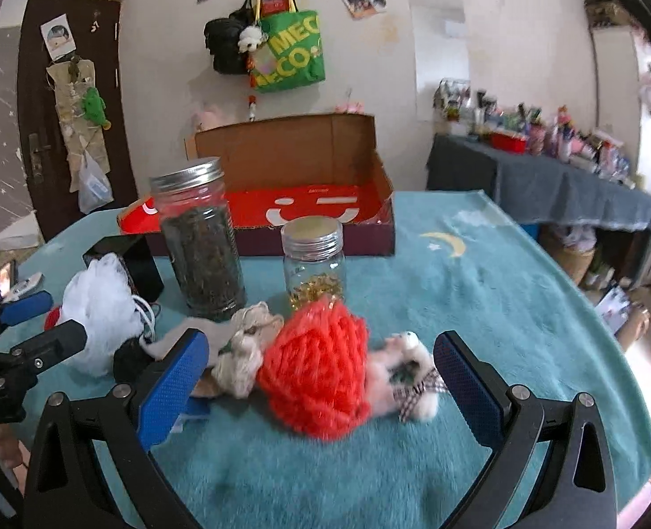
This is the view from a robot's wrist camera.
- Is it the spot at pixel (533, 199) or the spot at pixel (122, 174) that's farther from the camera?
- the spot at pixel (122, 174)
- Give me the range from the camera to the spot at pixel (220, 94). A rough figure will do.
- 46 inches
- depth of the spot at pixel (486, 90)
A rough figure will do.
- 40 inches
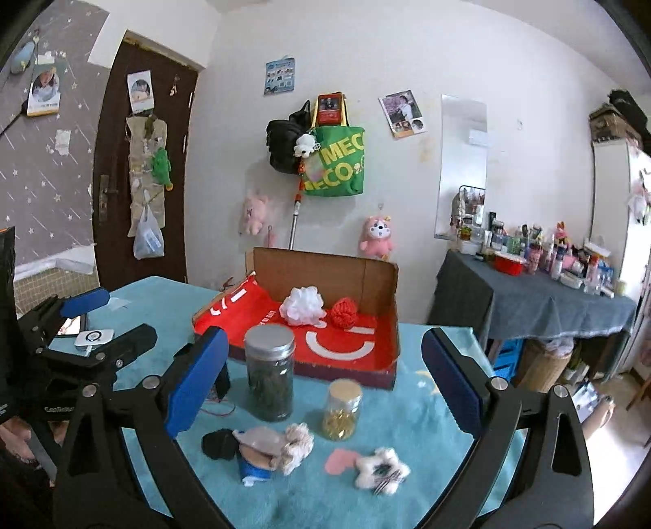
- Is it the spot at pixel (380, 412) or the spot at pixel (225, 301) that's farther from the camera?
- the spot at pixel (225, 301)
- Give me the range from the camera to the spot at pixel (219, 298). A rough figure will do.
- 19 inches
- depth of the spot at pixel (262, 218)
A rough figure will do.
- 59 inches
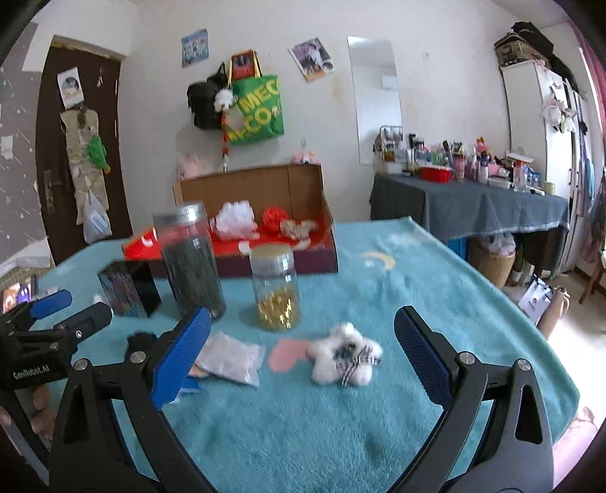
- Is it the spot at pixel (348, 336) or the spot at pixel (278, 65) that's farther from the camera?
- the spot at pixel (278, 65)
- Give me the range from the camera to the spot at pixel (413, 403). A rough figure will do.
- 5 inches
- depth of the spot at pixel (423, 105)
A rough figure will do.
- 46 inches
